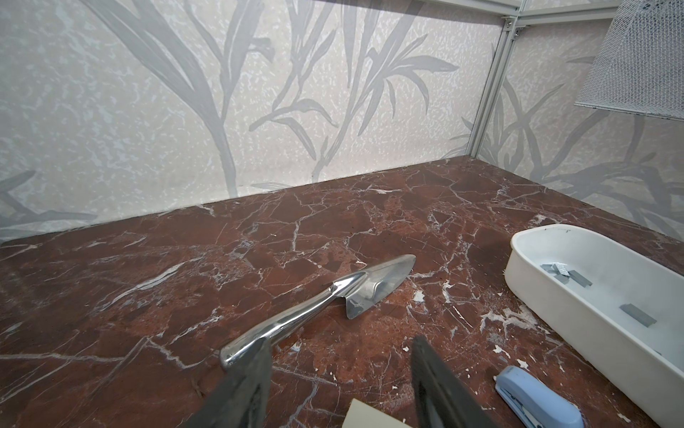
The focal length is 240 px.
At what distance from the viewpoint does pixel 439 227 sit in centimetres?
47.0

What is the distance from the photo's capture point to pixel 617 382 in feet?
0.821

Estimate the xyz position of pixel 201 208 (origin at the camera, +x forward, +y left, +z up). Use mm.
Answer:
(487, 283, 8)

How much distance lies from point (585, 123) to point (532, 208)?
0.942ft

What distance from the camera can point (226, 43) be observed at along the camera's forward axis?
440 mm

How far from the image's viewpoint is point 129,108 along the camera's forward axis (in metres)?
0.417

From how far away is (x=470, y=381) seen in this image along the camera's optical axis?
0.818 feet

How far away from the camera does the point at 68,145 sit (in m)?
0.402

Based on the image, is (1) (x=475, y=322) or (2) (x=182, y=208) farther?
(2) (x=182, y=208)

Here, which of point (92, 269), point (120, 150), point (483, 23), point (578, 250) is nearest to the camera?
point (92, 269)

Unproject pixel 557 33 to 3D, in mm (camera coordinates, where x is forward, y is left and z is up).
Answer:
(625, -565, 438)

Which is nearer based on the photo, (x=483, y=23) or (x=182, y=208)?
(x=182, y=208)

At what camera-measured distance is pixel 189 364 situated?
24.9cm

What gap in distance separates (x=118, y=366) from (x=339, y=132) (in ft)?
1.826

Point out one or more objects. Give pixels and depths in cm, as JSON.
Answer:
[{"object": "white tray", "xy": [548, 303], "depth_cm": 30.5}]

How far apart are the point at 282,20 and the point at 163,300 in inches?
19.33

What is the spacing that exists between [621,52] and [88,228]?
1.067 m

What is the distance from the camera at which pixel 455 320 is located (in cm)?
30.6
